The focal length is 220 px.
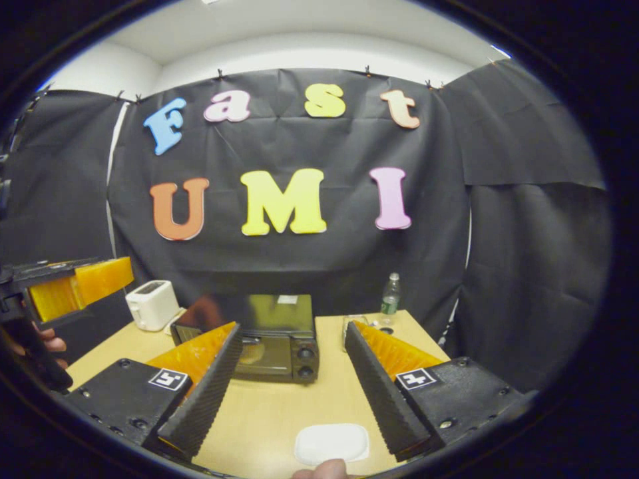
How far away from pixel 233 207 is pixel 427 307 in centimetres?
111.4

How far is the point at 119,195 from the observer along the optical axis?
1.988 ft

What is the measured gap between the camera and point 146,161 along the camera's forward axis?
658 mm

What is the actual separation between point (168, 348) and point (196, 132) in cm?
103.2

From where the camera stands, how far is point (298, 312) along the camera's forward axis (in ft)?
1.661

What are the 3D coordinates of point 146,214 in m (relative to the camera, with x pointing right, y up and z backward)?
(-0.777, 0.137, -0.723)

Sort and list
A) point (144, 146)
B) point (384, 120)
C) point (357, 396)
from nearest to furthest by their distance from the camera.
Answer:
point (357, 396), point (144, 146), point (384, 120)

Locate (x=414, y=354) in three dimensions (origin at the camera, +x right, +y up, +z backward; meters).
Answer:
(0.055, -0.070, -0.092)

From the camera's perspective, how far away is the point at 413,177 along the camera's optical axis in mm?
896

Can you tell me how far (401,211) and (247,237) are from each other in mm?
698

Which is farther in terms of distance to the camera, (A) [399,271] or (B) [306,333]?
(A) [399,271]

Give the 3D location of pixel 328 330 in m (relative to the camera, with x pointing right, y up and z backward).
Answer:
(0.041, -0.374, -0.708)

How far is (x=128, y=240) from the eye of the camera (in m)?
0.687

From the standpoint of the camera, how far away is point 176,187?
2.485 ft

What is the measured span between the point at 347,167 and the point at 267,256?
0.571m

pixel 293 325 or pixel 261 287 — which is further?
pixel 261 287

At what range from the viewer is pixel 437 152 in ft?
2.980

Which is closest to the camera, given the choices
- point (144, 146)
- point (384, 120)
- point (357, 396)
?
point (357, 396)

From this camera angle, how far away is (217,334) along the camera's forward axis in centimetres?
11.5

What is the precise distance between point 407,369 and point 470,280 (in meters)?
1.098

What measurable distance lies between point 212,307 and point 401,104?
135.3cm

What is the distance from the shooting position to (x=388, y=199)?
908mm

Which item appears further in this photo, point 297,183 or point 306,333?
point 297,183
